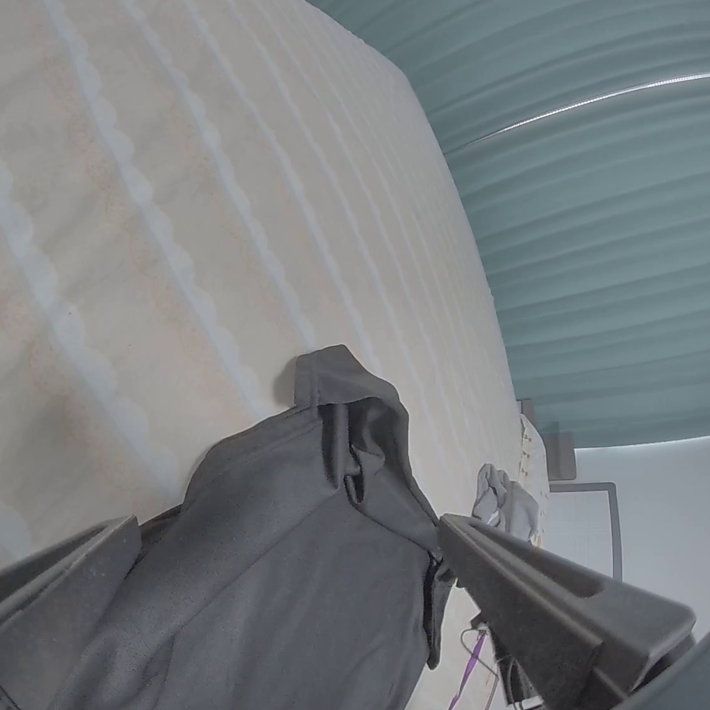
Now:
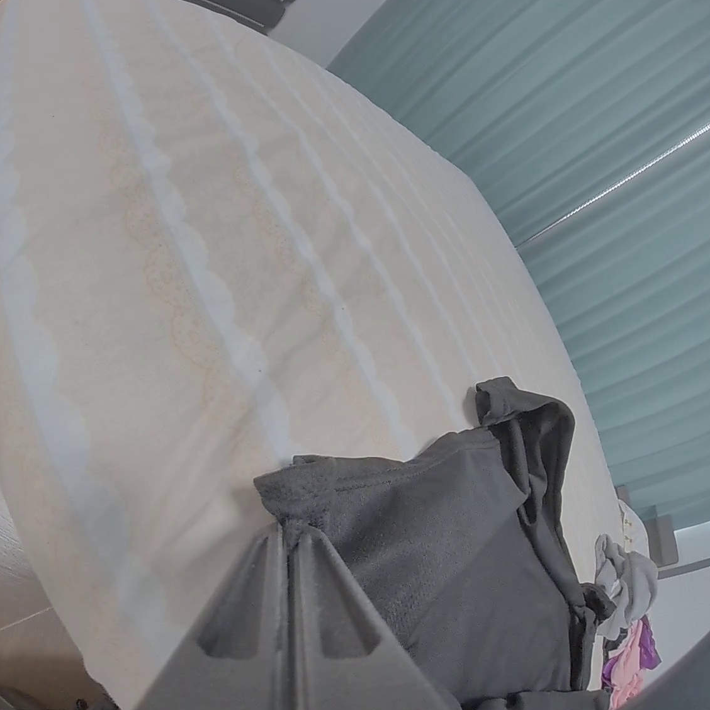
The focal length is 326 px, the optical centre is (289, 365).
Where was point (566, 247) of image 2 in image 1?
[503, 160]
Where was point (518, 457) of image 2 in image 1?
[337, 446]
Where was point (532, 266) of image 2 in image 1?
[460, 175]
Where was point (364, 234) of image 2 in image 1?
[145, 177]
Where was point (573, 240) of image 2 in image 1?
[511, 153]
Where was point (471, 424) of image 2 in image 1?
[281, 407]
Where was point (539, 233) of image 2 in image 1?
[476, 141]
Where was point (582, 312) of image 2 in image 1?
[510, 228]
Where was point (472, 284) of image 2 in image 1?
[344, 211]
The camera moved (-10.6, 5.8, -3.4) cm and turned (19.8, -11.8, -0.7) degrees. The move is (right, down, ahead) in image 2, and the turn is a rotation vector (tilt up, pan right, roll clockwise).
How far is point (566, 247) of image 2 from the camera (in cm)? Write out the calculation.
Match in image 1: (503, 160)
Lens distortion: too large to triangulate
Depth by eye: about 114.3 cm
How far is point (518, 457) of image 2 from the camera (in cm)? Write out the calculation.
Match in image 1: (337, 446)
Lens distortion: too large to triangulate
Depth by eye: about 22.2 cm
